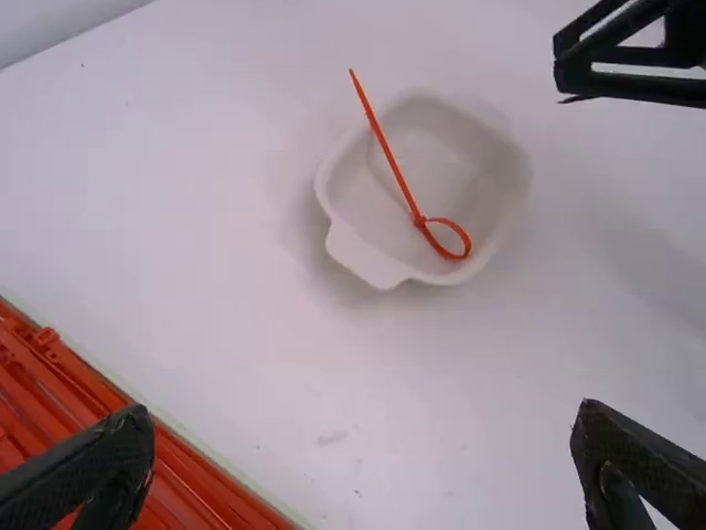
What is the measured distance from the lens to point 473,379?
309 millimetres

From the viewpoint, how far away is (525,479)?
0.282 meters

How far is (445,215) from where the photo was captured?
1.226 ft

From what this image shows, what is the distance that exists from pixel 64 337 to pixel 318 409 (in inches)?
6.29

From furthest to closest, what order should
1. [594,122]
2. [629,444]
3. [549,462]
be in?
[594,122] > [549,462] > [629,444]

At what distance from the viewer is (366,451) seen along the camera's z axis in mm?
268

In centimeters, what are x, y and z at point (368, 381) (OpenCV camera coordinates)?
(0.4, 7.5, 29.0)

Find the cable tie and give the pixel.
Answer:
(397, 166)

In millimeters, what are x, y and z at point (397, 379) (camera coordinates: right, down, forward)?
(24, 75, 295)

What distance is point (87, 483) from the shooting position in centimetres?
7.2

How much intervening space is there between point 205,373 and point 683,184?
21.27 inches

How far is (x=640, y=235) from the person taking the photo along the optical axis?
427 mm

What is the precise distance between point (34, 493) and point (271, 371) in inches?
8.61

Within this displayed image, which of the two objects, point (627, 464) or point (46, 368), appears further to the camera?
point (46, 368)

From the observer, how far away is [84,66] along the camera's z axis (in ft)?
1.197

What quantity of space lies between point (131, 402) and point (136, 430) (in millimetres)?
181

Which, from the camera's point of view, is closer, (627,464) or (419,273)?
(627,464)

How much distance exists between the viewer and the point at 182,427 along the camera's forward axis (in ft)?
0.816
